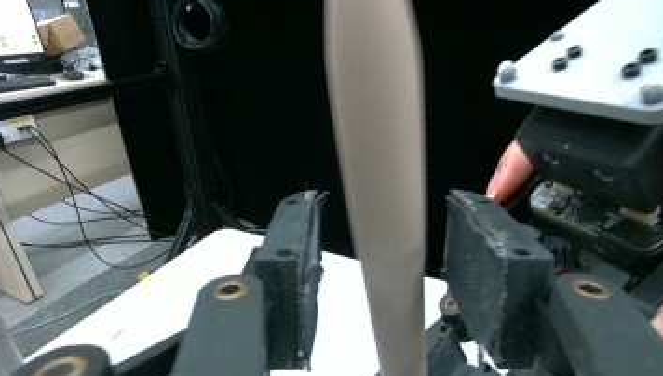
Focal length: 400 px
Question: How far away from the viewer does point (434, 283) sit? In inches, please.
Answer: Its depth is about 19.6in.

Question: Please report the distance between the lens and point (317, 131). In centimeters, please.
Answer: 124.9cm.

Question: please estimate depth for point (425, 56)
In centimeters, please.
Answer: 103.4cm or so.

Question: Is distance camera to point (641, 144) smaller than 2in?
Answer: No.

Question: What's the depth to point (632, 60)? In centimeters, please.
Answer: Roughly 10.9cm from the viewpoint.

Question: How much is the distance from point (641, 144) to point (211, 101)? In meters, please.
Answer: About 1.376m apart.

